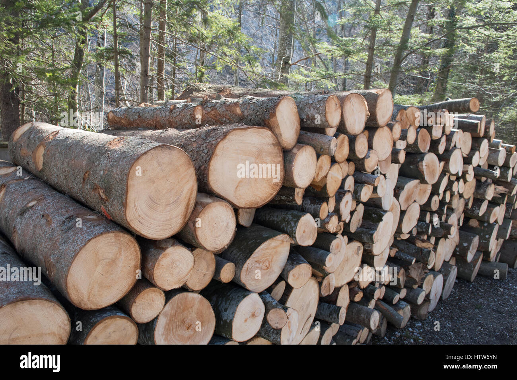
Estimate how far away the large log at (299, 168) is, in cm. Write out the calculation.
Endpoints: (299, 144), (299, 188)
True size ≈ 34.4 cm
Size in pixels = 188 − 144 = 44 px
Focal length ≈ 330 px
Distance from the camera = focal length × true size / size in pixels = 330 × 34.4 / 44 = 258.0 cm
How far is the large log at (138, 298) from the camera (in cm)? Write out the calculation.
Endpoints: (159, 288), (132, 319)
True size ≈ 24.1 cm
Size in pixels = √((159 − 132)² + (319 − 288)²) = 41 px
Distance from the camera = focal length × true size / size in pixels = 330 × 24.1 / 41 = 194.0 cm
